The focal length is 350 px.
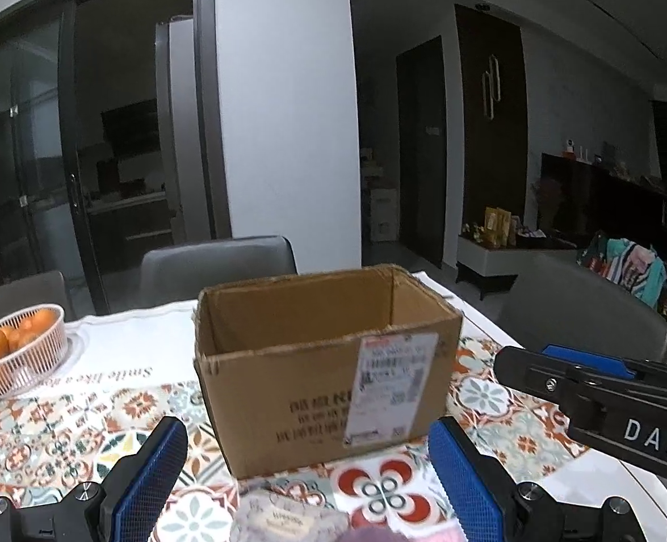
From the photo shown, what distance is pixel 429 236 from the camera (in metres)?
3.243

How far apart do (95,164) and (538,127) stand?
13.307 ft

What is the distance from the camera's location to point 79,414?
36.6cm

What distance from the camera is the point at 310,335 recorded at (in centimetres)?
42.1

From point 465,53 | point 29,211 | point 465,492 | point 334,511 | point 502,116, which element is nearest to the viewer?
point 465,492

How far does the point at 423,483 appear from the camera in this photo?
0.289 m

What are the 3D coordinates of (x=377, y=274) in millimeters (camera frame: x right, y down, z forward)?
(53, 4, 422)

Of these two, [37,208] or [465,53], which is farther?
[465,53]

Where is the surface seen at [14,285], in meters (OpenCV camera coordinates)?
(-0.824, -0.006, 0.629)

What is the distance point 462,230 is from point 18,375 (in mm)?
2788

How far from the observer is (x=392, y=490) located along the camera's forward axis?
0.283m

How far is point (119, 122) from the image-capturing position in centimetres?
268.1

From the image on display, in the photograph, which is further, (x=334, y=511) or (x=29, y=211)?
(x=29, y=211)

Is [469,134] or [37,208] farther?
[469,134]

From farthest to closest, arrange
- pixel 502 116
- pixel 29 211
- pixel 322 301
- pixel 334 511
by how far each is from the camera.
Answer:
pixel 502 116
pixel 29 211
pixel 322 301
pixel 334 511

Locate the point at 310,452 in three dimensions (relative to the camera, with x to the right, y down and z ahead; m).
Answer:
(-0.020, 0.174, 0.303)

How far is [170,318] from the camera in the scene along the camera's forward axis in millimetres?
643

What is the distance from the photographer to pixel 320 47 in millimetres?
1321

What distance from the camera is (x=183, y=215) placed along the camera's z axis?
5.293 ft

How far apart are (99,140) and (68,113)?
74.23 inches

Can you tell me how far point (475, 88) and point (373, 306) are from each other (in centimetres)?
257.4

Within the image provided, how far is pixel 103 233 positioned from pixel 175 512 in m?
3.431

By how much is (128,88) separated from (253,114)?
7.570 feet
